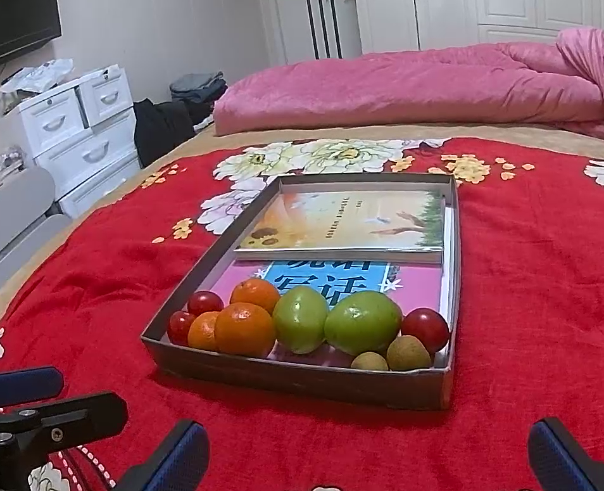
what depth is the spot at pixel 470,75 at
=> 73.9 cm
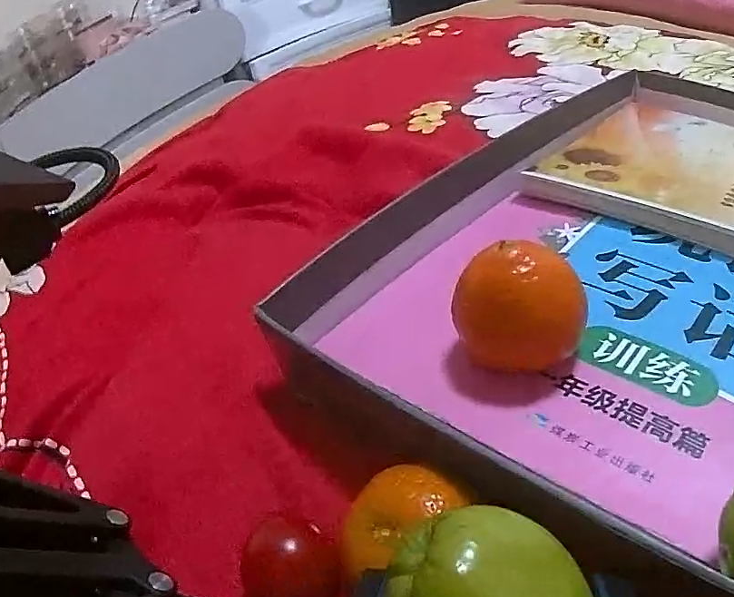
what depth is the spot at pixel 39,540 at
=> 12.1 cm
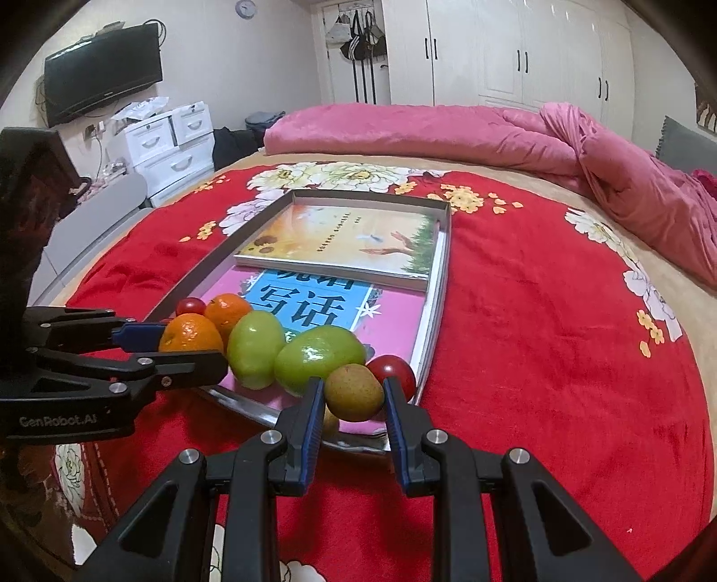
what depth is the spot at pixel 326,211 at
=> 34.4 cm
